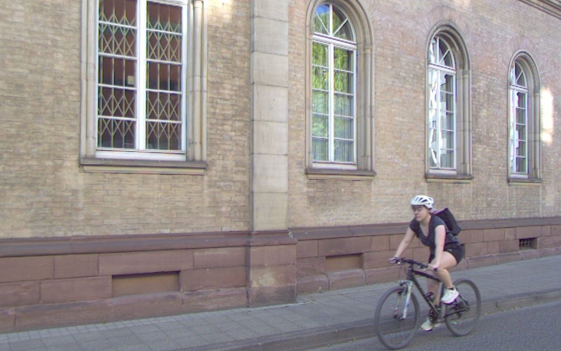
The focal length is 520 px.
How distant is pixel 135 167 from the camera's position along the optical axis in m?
6.16

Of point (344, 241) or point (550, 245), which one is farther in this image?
point (550, 245)

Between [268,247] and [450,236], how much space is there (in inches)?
89.4

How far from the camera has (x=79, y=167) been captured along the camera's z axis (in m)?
5.81

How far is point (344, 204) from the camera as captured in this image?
8.46m

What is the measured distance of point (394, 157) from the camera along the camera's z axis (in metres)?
9.29

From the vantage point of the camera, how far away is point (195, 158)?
6.58 metres

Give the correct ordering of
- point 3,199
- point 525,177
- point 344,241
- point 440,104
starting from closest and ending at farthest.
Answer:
point 3,199 < point 344,241 < point 440,104 < point 525,177

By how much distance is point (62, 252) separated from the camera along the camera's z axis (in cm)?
565

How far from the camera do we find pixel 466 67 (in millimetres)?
10831

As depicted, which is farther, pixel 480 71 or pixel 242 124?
pixel 480 71

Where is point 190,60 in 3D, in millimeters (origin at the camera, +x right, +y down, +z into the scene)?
(-1139, -1392, 6585)

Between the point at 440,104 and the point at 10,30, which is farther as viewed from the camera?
the point at 440,104

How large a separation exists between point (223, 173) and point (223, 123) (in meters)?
0.63

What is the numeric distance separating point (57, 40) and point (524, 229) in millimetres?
10531

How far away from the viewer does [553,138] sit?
1334 cm

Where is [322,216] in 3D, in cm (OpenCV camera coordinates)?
(64, 62, 816)

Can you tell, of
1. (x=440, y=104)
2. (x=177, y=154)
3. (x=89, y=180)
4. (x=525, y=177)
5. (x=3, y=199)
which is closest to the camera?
(x=3, y=199)

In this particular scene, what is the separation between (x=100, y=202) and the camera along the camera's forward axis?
19.5 ft

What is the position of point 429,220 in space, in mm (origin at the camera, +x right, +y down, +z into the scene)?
(1754, 504, 6250)

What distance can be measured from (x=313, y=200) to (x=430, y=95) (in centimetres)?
399

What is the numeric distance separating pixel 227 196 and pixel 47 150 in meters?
2.27

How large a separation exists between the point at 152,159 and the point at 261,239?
5.78ft
